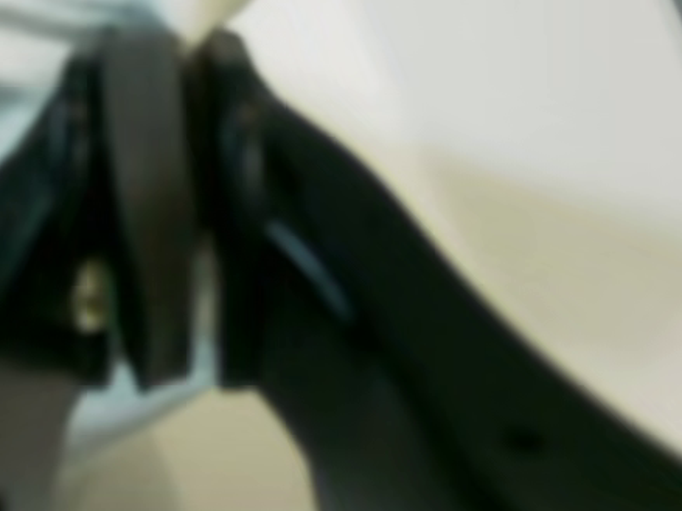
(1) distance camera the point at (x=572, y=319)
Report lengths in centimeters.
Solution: Around 25.5 centimeters
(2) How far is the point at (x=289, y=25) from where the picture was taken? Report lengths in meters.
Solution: Around 0.281 meters
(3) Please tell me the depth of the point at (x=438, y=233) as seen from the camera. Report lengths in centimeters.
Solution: Around 26.1 centimeters
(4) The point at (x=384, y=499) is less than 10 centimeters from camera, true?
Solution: Yes
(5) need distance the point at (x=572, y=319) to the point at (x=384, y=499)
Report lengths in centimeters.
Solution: Around 18.9 centimeters
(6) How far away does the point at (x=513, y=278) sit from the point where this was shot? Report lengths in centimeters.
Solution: Around 25.8 centimeters
